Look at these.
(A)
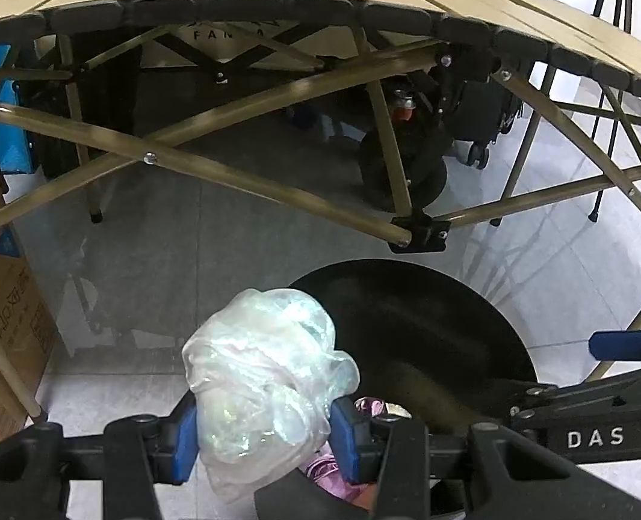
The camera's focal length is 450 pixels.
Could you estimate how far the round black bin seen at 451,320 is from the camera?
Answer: 39.4 cm
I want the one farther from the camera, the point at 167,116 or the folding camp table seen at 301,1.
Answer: the point at 167,116
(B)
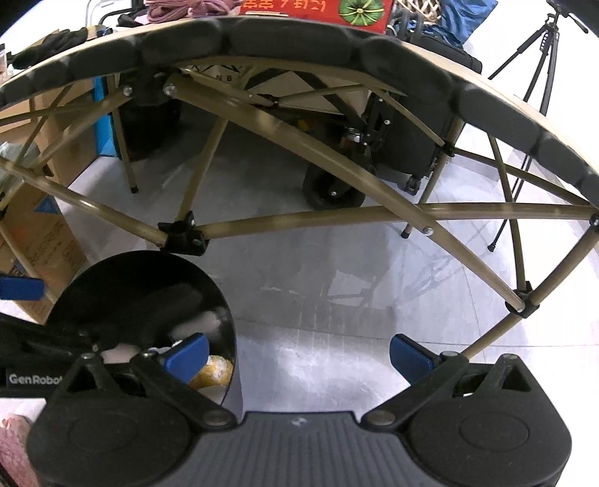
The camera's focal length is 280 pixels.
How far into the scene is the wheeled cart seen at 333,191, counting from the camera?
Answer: 69.3 cm
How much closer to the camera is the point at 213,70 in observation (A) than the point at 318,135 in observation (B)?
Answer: 31.6 cm
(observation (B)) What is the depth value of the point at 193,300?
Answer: 32.3 cm
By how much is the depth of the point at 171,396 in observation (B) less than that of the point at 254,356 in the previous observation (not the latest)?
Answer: 6.6 cm
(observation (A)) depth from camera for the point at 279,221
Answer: 85.3 cm
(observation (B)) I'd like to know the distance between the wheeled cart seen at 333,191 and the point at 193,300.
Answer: 49.1 cm
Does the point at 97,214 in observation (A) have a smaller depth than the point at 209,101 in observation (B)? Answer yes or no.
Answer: no
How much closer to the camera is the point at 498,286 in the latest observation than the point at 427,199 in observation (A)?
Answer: 65.8 cm
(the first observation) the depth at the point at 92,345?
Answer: 59.3 cm
